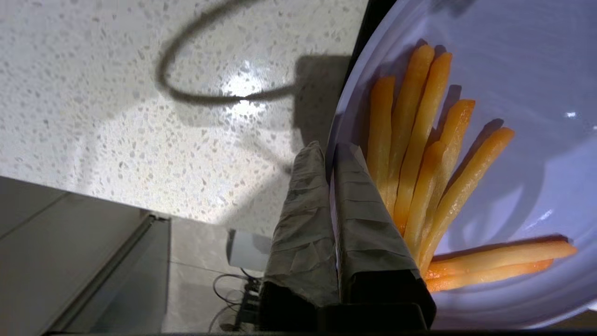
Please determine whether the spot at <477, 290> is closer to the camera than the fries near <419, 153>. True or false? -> False.
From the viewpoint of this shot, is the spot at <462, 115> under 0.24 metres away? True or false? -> True.
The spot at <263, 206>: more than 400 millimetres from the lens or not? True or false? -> False.
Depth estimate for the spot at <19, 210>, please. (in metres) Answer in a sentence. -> The spot at <19, 210> lies at roughly 0.588 metres from the camera.
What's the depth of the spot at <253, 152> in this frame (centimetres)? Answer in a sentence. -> From where the picture was taken, the spot at <253, 152> is about 18.1 centimetres away.
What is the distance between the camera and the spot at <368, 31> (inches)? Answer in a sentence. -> From the lens, the spot at <368, 31> is about 5.8 inches away.
